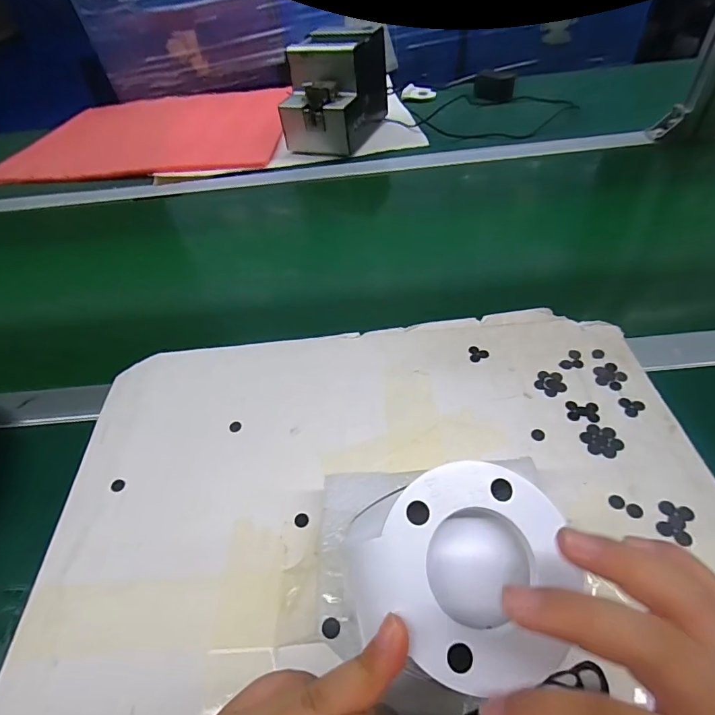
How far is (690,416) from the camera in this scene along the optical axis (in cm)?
55.7

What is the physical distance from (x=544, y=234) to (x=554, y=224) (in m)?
0.041

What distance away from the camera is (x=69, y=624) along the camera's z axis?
0.282 m

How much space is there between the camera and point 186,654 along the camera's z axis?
0.879 ft

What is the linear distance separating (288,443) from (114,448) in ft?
0.507

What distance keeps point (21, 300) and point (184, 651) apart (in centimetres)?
133.5

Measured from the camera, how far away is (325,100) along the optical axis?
27.09 inches

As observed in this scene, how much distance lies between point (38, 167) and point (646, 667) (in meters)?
1.118

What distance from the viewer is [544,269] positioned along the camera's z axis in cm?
142.7

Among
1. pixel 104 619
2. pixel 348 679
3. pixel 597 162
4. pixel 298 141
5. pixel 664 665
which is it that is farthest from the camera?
pixel 597 162

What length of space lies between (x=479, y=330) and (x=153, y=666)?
0.366 meters

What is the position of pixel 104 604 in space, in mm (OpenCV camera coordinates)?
(-171, 167, 288)

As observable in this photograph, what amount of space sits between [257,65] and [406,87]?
1.286ft

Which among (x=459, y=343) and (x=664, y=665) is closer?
(x=664, y=665)

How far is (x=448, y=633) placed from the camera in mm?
166

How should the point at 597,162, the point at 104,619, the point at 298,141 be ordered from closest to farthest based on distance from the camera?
the point at 104,619 → the point at 298,141 → the point at 597,162

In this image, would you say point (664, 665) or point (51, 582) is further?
point (51, 582)

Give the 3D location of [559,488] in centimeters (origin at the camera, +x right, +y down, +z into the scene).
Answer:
(15.0, 9.7, 31.6)

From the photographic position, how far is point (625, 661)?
12.6 centimetres

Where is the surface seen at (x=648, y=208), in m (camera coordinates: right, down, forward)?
(0.543, -0.277, 0.795)

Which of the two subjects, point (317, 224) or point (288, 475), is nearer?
point (288, 475)

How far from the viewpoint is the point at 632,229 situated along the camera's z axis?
849 mm

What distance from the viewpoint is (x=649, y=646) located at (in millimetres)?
126
